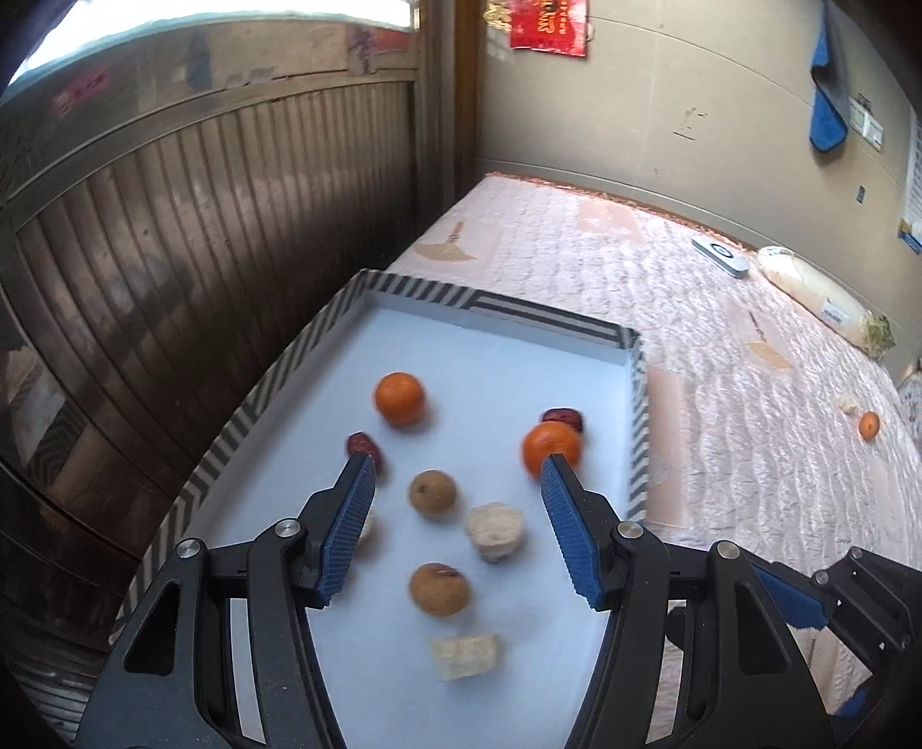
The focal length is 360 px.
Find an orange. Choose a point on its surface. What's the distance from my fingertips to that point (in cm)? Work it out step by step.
Where the fingertips would meet: at (455, 468), depth ≈ 13.1 cm
Orange: at (399, 399), depth ≈ 20.3 cm
Ahead = object depth - fingertip depth = 20.3 - 13.1 = 7.2 cm
Right of the fingertips ≈ -3.2 cm
Down from the fingertips ≈ -2.1 cm
Straight-line distance = sqrt(ahead^2 + right^2 + down^2) = sqrt(7.2^2 + (-3.2)^2 + (-2.1)^2) = 8.2 cm
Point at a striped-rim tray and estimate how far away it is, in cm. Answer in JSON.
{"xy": [272, 392], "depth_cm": 20.4}
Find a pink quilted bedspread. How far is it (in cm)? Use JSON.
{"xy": [749, 358], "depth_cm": 27.2}
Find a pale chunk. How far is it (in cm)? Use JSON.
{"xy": [495, 531], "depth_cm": 15.5}
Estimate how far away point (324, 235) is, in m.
0.40
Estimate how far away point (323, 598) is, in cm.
6.2
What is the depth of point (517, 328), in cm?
26.6
